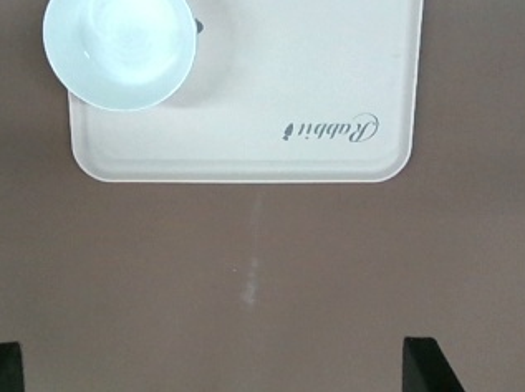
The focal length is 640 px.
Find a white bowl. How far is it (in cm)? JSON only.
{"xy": [116, 23], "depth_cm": 53.9}
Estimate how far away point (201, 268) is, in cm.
62.3
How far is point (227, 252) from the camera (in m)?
0.618
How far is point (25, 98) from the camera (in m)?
0.572
